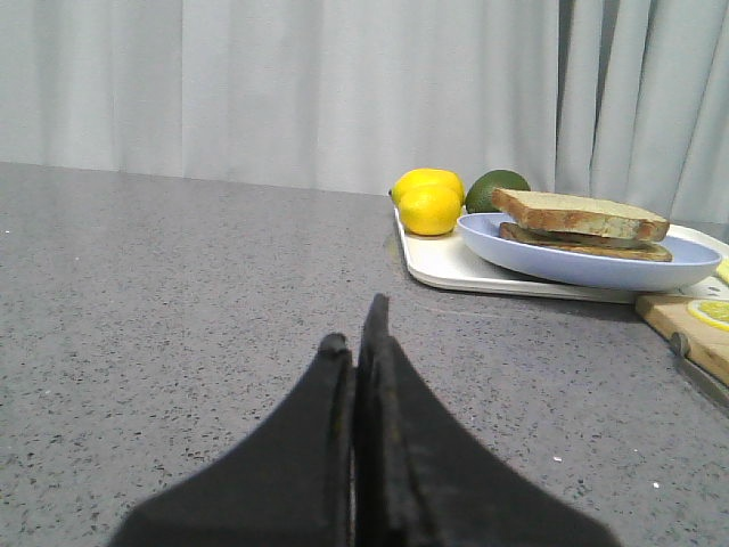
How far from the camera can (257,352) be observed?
0.340 m

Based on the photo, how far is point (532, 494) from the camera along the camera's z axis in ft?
0.213

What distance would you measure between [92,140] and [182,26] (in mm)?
198

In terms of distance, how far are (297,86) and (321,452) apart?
0.718 m

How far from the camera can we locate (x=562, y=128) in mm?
775

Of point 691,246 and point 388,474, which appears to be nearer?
point 388,474

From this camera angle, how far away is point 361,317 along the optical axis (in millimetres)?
400

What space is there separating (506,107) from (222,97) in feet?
1.254

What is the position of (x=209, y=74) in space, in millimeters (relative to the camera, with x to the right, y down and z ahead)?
(-203, -225, 730)

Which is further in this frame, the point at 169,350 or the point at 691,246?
the point at 691,246

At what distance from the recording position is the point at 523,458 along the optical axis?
0.265 meters

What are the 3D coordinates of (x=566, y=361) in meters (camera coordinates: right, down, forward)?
(0.130, 0.073, 0.362)

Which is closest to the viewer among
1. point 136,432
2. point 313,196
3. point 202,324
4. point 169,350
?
point 136,432

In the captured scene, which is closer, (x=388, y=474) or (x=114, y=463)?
(x=388, y=474)

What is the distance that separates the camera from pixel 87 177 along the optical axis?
739 mm

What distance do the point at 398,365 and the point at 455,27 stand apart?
0.706 metres

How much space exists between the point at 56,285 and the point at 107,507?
0.240 metres

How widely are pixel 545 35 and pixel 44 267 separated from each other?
629 millimetres

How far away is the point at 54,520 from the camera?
0.208m

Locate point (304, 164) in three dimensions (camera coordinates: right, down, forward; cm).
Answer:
(-8.5, -11.7, 78.0)

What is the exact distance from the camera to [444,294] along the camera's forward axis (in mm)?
457

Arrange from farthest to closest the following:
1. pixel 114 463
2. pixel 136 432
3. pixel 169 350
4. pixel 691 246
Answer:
1. pixel 691 246
2. pixel 169 350
3. pixel 136 432
4. pixel 114 463

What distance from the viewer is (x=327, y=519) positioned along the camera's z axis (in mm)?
57
